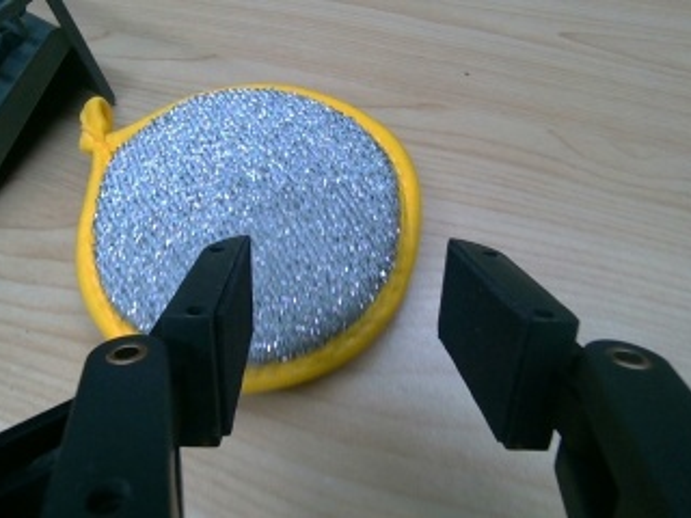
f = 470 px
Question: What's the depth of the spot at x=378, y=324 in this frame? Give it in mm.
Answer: 148mm from the camera.

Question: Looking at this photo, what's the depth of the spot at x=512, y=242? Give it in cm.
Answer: Looks like 17.8cm.

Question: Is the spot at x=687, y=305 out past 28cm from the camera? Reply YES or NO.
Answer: NO.

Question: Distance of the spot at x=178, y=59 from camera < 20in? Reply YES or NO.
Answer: YES.

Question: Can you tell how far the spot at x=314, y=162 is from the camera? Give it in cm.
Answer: Estimated at 16.0cm.

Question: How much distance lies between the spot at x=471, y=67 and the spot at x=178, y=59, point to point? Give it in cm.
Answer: Close to 14.0cm.

